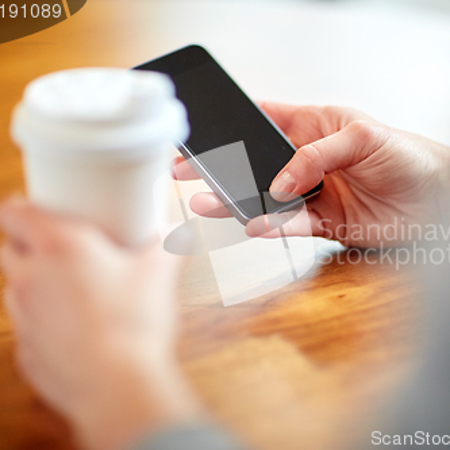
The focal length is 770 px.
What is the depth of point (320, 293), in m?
0.541
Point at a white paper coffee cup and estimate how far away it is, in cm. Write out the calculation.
Location: (100, 146)
Edges: (57, 72), (153, 237)
Apparent span = sqrt((153 - 57)^2 + (237 - 72)^2) = 191 px
Physical span: about 10.1 cm
Distance = focal length * physical span / apparent span = 770 * 10.1 / 191 = 40.7 cm
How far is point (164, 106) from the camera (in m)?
0.408
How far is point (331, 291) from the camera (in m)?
0.544
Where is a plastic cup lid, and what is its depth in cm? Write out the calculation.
Location: (99, 112)
Edges: (14, 115), (185, 111)
Apparent span = sqrt((185 - 14)^2 + (115 - 111)^2) = 171 px
Physical span: about 9.0 cm
Distance = focal length * physical span / apparent span = 770 * 9.0 / 171 = 40.5 cm
